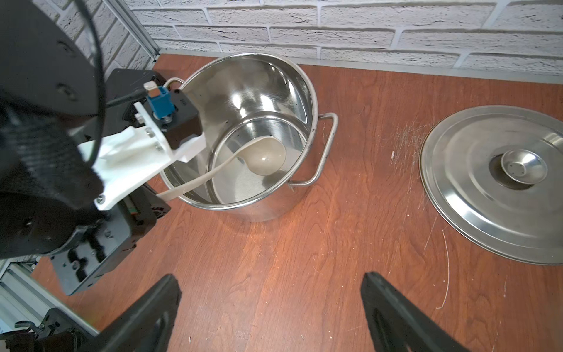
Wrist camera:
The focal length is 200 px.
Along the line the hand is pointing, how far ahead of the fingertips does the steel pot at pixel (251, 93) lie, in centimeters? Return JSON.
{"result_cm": 38.2}

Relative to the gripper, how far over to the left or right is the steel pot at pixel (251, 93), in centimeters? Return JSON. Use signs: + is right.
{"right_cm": -4.8}

